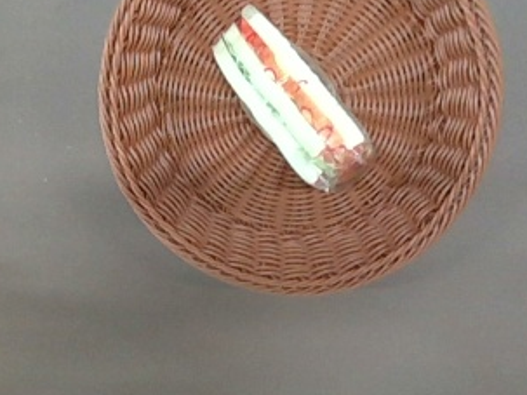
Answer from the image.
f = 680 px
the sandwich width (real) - 5.3 cm
